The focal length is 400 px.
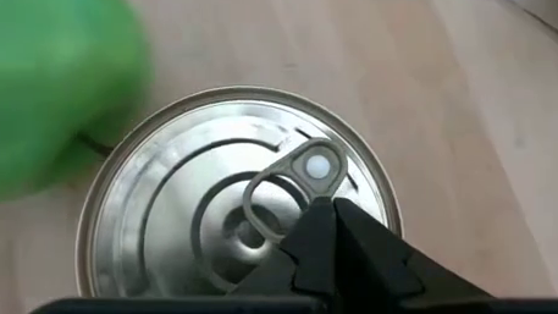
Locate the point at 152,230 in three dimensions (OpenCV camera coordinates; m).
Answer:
(-0.037, 0.021, 0.117)

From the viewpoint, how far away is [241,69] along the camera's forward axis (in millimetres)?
153

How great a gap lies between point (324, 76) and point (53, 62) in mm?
94

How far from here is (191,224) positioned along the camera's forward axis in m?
0.117

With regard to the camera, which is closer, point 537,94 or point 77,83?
point 77,83

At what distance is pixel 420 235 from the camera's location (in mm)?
147

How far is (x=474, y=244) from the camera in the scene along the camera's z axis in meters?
0.147

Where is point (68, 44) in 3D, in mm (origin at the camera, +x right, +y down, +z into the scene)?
(-52, -28, 98)

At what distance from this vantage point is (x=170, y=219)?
118 millimetres

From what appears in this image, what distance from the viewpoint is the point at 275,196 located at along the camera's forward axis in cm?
11.8

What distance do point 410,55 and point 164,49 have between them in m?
0.099

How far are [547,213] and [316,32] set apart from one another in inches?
4.58

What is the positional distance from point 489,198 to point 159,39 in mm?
143

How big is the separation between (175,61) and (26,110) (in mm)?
64

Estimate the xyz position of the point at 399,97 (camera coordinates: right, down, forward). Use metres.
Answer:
(0.049, -0.024, 0.155)

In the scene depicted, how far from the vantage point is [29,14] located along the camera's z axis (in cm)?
9.2

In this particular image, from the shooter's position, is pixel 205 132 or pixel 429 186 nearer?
pixel 205 132

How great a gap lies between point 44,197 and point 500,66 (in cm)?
18.4

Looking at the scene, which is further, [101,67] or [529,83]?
[529,83]

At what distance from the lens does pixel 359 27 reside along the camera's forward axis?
0.159 meters

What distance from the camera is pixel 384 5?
161 mm
